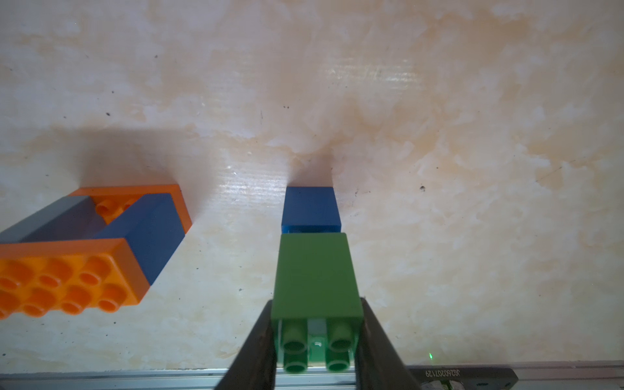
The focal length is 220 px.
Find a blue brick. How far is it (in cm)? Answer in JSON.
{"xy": [311, 209], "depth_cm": 12.1}
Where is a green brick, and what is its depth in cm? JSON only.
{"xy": [315, 273], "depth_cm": 7.4}
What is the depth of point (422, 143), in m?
0.138
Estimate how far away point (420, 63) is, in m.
0.118
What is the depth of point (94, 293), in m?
0.099
